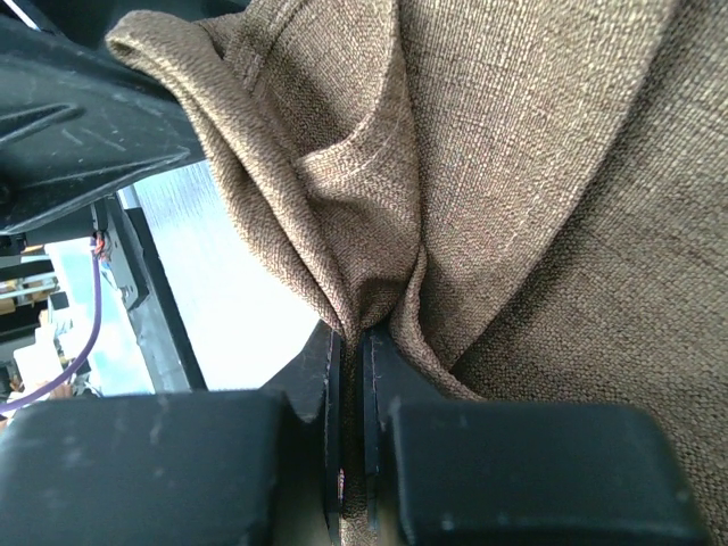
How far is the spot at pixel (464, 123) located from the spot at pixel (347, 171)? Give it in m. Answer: 0.030m
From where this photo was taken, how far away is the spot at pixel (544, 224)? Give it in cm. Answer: 9.5cm
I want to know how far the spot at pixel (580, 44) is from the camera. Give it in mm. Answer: 82mm
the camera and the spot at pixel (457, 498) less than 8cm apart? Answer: Yes
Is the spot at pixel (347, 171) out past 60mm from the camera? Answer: Yes
